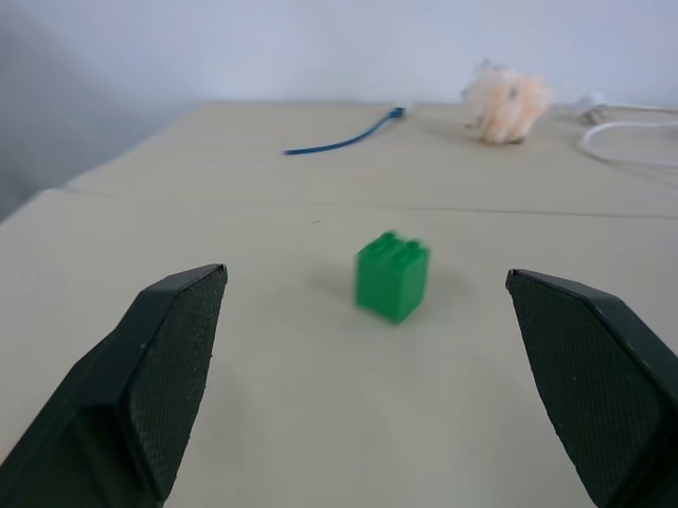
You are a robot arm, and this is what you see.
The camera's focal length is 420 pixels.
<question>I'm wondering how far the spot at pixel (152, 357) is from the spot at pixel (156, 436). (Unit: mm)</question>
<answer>13mm</answer>
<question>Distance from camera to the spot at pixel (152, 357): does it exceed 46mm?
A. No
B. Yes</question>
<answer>B. Yes</answer>
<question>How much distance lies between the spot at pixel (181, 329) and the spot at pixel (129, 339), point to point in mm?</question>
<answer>10mm</answer>
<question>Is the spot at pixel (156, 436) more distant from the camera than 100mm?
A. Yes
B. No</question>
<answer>B. No</answer>
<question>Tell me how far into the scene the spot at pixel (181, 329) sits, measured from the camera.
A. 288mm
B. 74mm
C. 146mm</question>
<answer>B. 74mm</answer>
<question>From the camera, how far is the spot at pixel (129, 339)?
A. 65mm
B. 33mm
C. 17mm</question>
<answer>A. 65mm</answer>
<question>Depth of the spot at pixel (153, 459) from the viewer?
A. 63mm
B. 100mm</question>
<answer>A. 63mm</answer>
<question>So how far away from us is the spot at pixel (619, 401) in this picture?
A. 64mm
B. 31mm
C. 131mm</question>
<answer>A. 64mm</answer>
